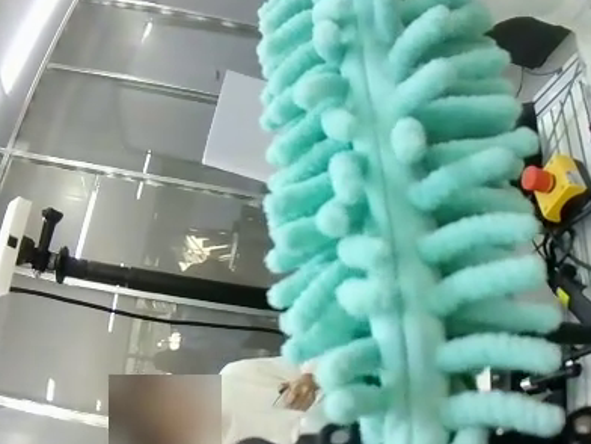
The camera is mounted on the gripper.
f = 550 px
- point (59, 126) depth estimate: 2657 millimetres
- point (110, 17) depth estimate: 2938 millimetres
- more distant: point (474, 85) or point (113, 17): point (113, 17)
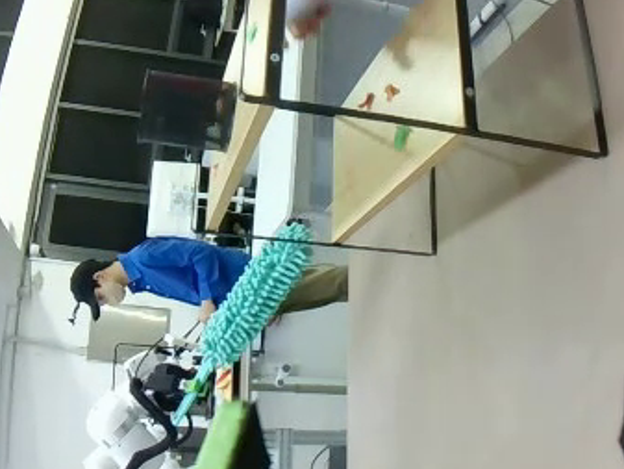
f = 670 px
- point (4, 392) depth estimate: 4921 millimetres
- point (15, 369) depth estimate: 5022 millimetres
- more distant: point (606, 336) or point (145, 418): point (145, 418)
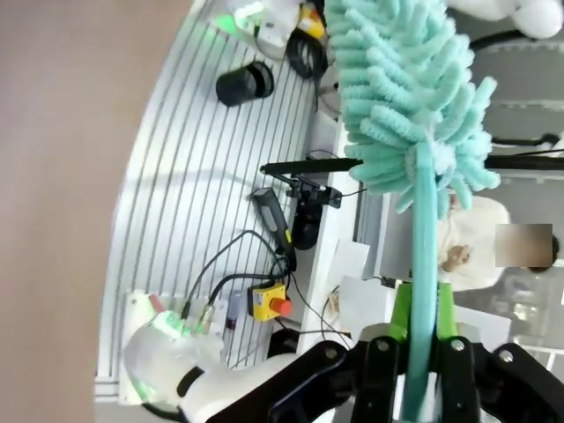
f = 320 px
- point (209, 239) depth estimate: 639 millimetres
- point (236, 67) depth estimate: 651 millimetres
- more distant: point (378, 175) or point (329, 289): point (329, 289)
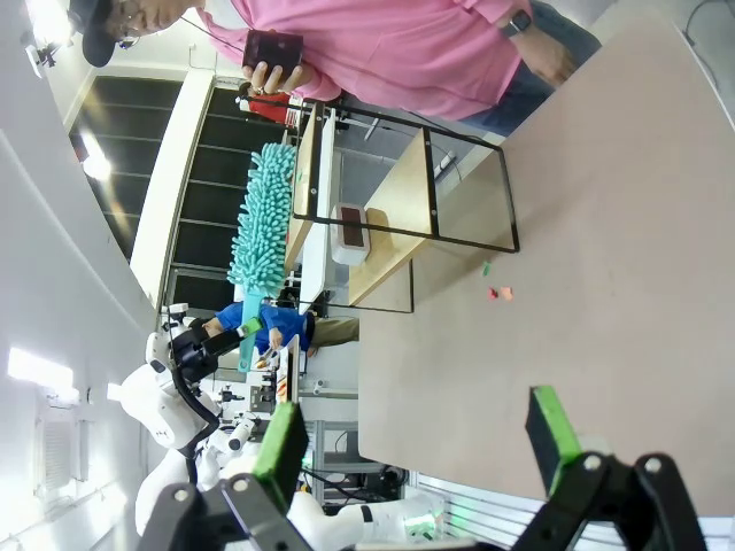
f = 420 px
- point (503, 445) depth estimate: 593 millimetres
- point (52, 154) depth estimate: 1889 millimetres
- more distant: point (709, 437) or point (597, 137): point (597, 137)
